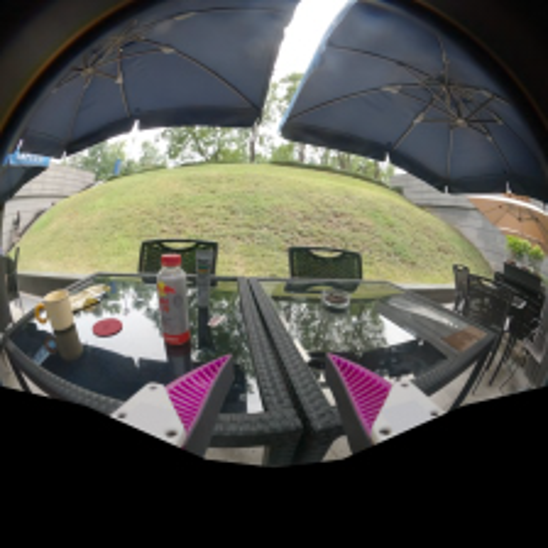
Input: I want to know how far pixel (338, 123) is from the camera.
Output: Somewhere near 1.638 metres.
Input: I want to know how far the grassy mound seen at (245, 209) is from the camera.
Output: Somewhere near 3.910 metres.
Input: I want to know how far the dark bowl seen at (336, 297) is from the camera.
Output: Somewhere near 0.719 metres.
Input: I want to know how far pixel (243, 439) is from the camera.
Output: Somewhere near 0.199 metres.
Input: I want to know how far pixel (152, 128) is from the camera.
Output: Somewhere near 1.397 metres.
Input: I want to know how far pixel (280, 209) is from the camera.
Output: Somewhere near 4.051 metres.
